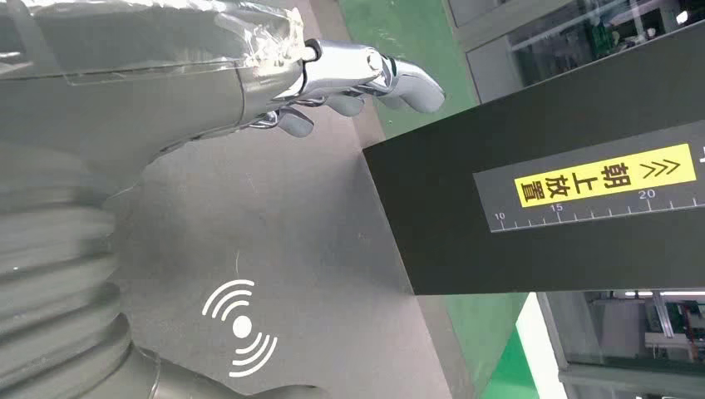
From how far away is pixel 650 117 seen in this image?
0.197 metres
